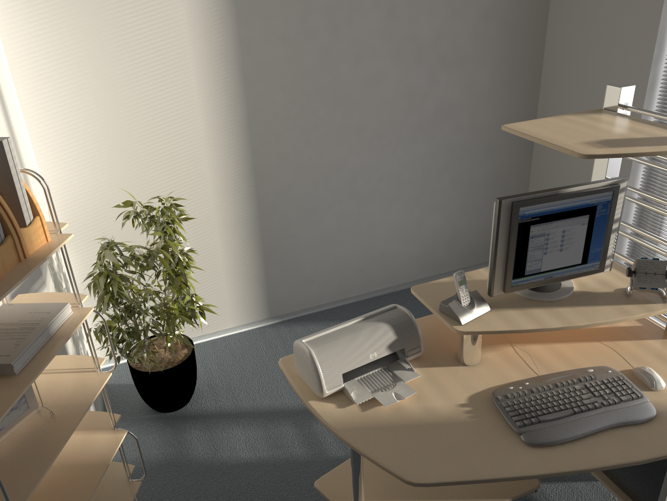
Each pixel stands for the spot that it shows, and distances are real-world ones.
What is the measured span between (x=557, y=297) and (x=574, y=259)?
0.15 metres

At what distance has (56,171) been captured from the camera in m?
2.83

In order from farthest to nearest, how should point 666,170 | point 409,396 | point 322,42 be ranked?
point 322,42 → point 666,170 → point 409,396

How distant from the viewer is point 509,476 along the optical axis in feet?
5.30

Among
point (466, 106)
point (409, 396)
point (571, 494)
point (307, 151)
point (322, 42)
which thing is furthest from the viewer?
point (466, 106)

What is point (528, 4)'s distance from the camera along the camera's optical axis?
11.4ft

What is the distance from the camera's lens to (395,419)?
1830 millimetres

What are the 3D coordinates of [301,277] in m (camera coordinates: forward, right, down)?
(3.63, -0.20, 0.17)

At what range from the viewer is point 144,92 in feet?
9.31

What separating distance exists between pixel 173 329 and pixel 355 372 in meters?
1.11

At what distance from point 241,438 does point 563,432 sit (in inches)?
62.6

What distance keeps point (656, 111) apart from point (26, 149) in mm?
3122

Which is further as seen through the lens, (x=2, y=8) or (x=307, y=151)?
(x=307, y=151)

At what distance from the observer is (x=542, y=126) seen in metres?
2.05

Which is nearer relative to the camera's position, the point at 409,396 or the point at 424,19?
the point at 409,396

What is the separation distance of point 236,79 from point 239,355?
5.07 feet

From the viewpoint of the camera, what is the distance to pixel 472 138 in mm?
3702

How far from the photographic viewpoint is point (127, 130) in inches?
113

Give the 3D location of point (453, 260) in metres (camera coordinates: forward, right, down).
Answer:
(4.06, 0.84, 0.07)

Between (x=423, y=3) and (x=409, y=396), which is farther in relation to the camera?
(x=423, y=3)

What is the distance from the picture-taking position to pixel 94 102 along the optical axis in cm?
277

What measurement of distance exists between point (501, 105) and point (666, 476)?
2384mm

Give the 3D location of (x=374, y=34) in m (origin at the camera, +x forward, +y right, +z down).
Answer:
(3.17, 0.22, -1.18)
